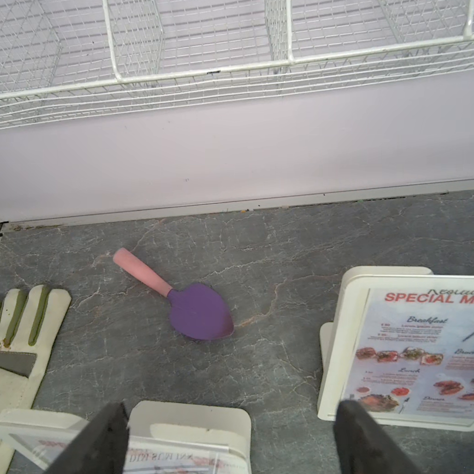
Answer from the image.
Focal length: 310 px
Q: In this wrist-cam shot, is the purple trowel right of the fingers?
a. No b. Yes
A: a
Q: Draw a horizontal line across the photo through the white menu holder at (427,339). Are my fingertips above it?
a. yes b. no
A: b
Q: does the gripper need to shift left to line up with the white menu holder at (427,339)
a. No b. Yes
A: a
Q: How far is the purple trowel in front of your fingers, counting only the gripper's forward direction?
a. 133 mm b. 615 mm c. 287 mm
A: c
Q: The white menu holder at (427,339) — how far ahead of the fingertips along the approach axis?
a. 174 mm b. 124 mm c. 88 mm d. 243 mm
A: b
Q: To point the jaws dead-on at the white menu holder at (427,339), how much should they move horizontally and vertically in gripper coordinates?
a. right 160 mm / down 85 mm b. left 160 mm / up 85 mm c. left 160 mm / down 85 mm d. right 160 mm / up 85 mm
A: a
